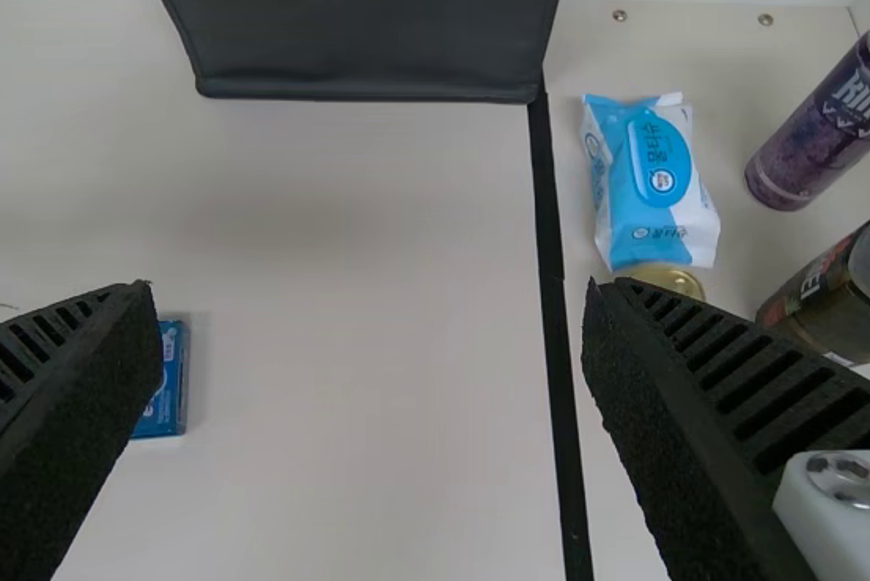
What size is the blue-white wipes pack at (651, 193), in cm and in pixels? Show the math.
True size ≈ 12.8 cm
Opposite edges: (639, 100), (661, 261)
Size in the image = √((661 − 639)² + (261 − 100)²) = 162 px
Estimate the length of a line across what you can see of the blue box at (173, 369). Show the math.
True size ≈ 8.2 cm
Opposite edges: (158, 434), (184, 323)
Size in the image = √((184 − 158)² + (434 − 323)²) = 114 px
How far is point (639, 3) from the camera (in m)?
0.60
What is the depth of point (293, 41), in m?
0.49
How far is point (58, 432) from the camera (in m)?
0.08
